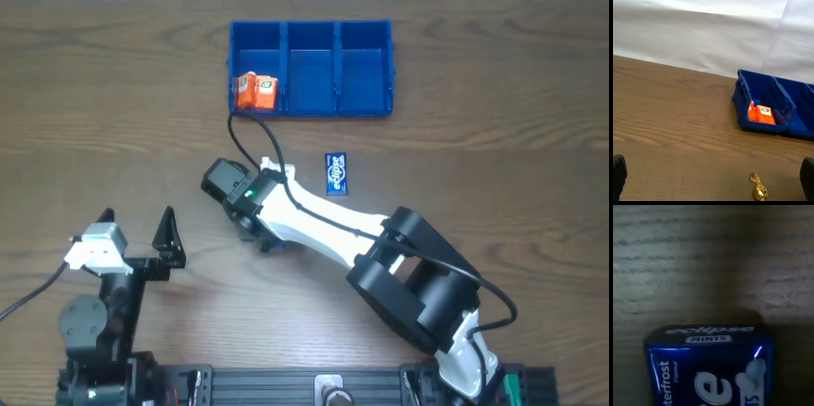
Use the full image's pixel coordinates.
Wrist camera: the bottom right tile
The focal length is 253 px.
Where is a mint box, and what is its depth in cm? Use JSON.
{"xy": [710, 399], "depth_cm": 7.3}
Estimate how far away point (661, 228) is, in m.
0.083
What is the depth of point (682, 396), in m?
0.073
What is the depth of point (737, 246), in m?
0.084
